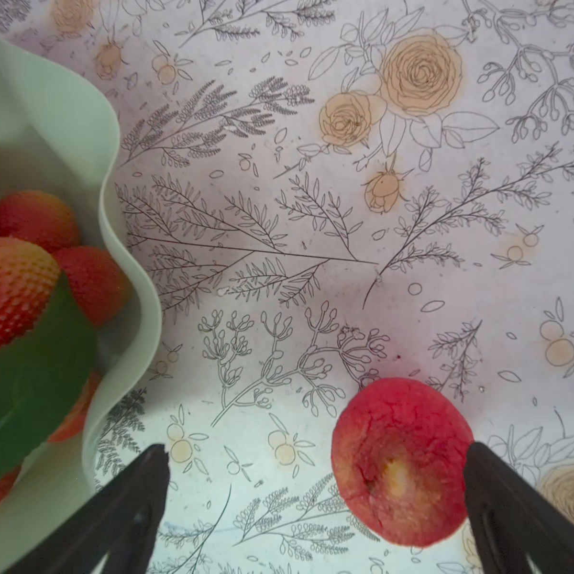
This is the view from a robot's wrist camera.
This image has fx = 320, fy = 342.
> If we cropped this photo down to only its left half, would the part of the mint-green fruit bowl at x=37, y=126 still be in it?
Yes
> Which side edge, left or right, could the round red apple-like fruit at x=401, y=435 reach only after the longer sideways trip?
Left
